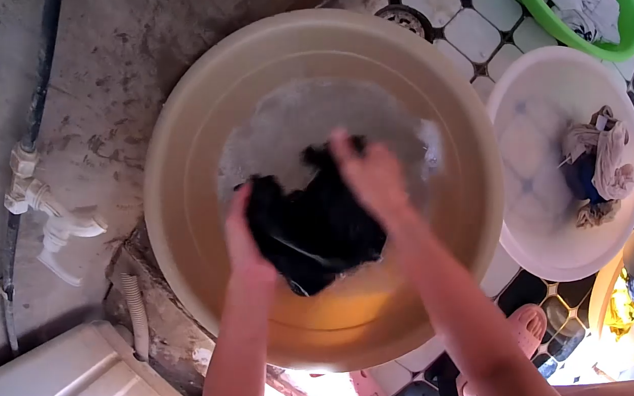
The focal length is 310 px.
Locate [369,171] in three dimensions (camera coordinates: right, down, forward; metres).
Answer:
(0.054, -0.028, 0.321)

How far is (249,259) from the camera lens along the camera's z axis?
0.33 m

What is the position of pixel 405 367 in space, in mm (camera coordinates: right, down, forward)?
(160, 325, 512)

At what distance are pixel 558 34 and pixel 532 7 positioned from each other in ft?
0.22

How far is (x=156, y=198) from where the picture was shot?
375mm

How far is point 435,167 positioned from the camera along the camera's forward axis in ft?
1.38

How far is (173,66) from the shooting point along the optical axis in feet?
1.12

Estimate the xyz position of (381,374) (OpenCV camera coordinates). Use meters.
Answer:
(0.118, 0.343, 0.524)

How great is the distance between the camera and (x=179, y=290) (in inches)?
15.01

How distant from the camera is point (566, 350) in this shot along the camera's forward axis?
46.1cm

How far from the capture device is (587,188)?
382mm

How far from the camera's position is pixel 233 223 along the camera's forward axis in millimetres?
333

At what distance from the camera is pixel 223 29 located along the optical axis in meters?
0.36

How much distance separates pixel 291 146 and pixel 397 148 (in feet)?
0.52

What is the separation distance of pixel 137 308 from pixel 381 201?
0.52 meters
